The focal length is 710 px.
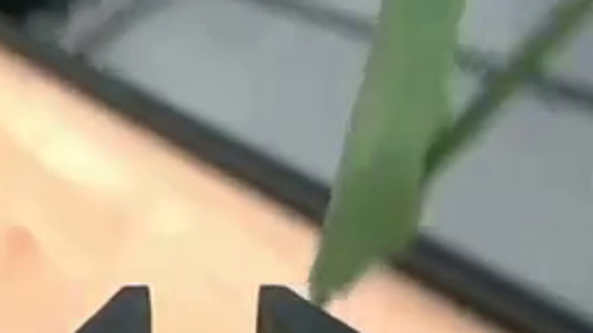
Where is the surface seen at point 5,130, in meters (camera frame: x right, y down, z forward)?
(-0.227, -0.029, 0.525)

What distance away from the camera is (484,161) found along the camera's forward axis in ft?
5.61

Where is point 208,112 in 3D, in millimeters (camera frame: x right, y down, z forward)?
(-244, -147, 1943)

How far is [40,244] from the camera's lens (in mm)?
434

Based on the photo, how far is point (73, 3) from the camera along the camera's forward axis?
2484mm

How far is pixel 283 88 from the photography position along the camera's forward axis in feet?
6.51

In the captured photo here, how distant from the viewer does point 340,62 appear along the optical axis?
80.17 inches

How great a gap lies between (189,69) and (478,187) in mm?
904

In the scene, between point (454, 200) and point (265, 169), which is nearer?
point (265, 169)

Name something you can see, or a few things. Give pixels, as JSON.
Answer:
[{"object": "leaning stem", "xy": [346, 266]}]

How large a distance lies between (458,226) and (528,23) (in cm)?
74.5

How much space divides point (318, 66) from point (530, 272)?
2.743ft

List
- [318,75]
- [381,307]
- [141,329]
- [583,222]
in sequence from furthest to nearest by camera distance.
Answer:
[318,75], [583,222], [381,307], [141,329]

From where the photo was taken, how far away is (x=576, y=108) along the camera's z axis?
5.917 feet

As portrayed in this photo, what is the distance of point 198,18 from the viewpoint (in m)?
2.31

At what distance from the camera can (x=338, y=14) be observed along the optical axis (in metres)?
2.21

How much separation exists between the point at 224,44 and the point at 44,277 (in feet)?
5.94

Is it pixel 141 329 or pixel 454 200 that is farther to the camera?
pixel 454 200
